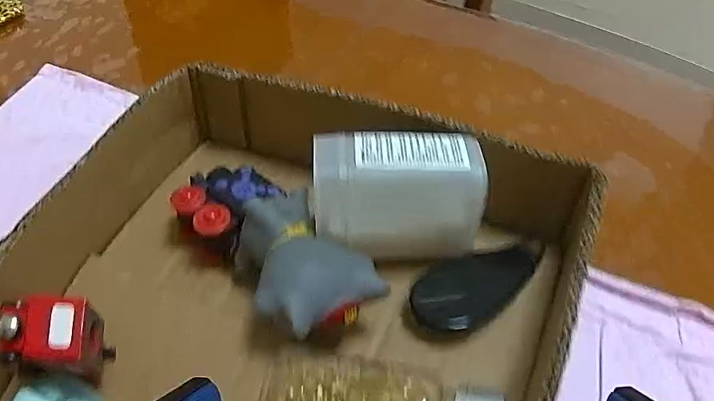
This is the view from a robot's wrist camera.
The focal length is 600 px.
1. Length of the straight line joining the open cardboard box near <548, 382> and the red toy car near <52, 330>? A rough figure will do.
The distance is about 20 cm.
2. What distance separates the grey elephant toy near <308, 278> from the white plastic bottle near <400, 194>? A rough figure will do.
It's about 6 cm.
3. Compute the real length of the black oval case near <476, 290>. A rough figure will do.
7 cm or so.
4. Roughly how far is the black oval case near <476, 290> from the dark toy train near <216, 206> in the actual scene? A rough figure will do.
Straight line: 14 cm.
